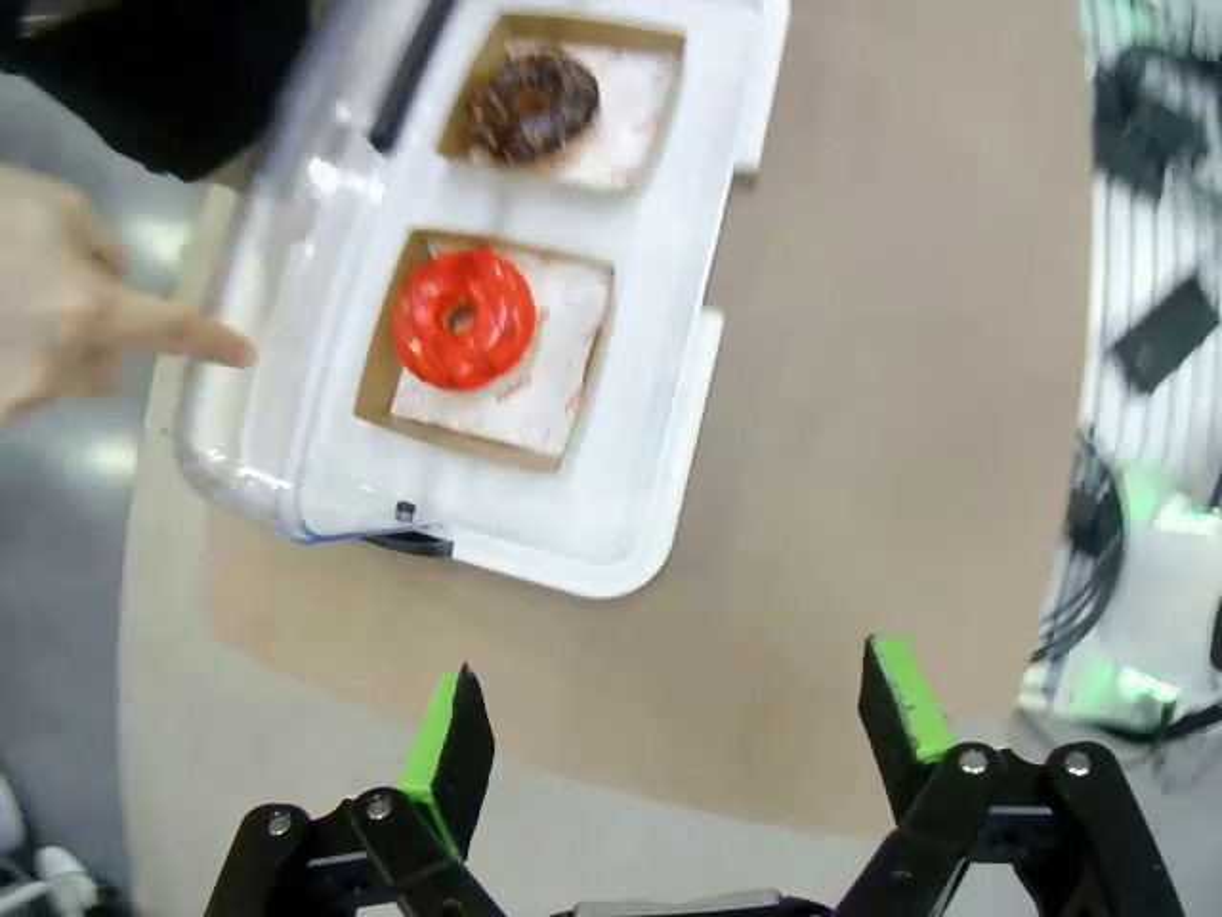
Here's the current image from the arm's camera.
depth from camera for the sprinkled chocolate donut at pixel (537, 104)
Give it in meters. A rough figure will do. 0.41 m
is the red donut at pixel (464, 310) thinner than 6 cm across no
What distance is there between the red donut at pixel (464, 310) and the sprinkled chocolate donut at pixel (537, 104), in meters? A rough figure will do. 0.15 m
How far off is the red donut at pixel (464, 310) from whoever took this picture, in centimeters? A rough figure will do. 42 cm
